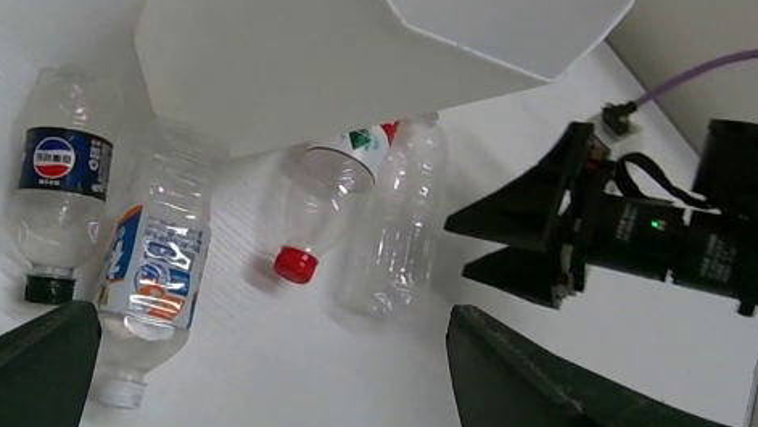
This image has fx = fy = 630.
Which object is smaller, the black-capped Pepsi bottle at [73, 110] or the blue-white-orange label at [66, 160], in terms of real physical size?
the blue-white-orange label
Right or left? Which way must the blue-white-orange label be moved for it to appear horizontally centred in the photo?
right
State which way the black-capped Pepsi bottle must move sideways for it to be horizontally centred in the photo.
right
